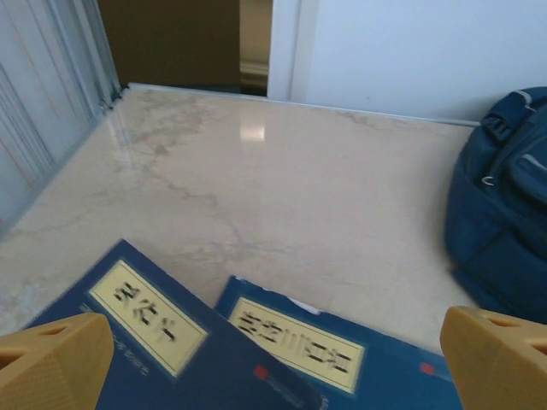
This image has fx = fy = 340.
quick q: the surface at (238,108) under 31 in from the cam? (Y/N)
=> Y
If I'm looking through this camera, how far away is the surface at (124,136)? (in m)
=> 0.398 m
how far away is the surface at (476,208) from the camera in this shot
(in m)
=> 0.271 m
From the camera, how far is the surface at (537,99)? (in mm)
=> 430 mm
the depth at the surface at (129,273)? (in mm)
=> 236 mm
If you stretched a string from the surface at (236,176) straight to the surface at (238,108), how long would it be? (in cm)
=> 13.8 cm
